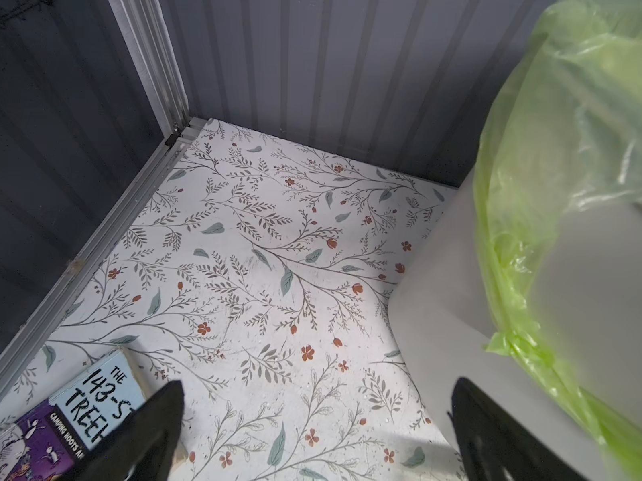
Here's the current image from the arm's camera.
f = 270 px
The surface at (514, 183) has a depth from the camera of 119 mm.
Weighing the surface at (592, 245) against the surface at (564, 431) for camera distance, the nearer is the surface at (592, 245).
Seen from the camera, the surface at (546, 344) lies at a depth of 136 mm.
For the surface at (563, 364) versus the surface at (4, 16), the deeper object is the surface at (4, 16).
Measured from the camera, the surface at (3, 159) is 280 mm away.
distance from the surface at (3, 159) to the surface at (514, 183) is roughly 453 mm
